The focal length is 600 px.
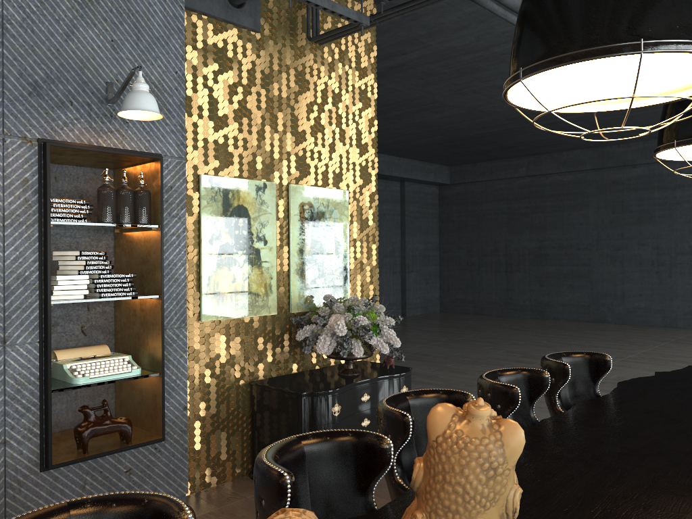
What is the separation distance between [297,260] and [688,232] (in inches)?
462

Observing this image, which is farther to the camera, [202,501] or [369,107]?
[369,107]

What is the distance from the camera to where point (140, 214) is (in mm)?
3774

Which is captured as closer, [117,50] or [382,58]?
[117,50]

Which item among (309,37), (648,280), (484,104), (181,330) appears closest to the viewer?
(181,330)

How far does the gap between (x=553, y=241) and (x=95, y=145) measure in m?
13.9

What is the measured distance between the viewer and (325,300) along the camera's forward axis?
5.01 metres

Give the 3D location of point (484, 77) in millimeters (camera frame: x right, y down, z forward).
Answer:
(2055, -2606, 8868)

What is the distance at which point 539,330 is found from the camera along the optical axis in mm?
13459

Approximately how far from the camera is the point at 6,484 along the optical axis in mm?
3190

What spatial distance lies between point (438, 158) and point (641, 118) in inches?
219

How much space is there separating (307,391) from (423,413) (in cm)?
181

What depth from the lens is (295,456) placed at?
1918 mm

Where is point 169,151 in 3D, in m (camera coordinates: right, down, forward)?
(-1.15, -0.66, 3.91)

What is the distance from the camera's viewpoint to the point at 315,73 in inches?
207

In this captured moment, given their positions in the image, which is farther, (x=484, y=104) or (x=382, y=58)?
(x=484, y=104)

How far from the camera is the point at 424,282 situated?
1756 centimetres

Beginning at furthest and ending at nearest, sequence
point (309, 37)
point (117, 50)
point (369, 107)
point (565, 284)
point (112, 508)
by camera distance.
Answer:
point (565, 284) > point (369, 107) > point (309, 37) > point (117, 50) > point (112, 508)

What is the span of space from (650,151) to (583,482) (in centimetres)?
1375

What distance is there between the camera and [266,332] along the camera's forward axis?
4827mm

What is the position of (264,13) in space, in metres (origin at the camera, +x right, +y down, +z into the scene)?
(-0.66, -1.93, 4.84)

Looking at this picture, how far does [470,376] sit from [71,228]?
6.06 meters

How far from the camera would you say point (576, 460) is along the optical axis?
2.24 m
